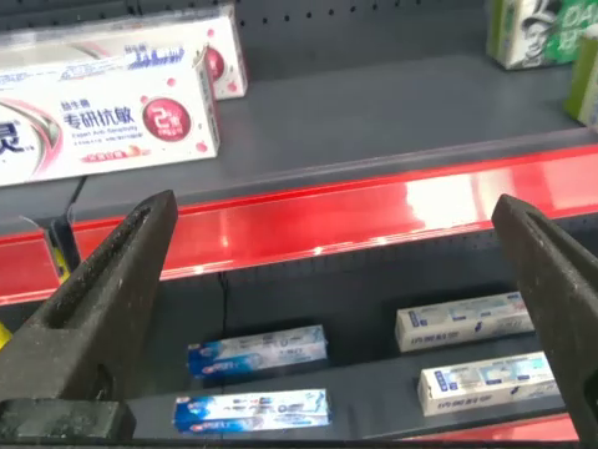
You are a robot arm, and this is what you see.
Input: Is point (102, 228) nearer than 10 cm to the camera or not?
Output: No.
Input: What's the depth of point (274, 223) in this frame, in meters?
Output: 0.236
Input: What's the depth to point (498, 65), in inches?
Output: 13.0
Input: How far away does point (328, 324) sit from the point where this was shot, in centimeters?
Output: 63.4
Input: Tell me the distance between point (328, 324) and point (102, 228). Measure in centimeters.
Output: 46.0
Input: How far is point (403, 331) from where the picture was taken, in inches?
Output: 22.7
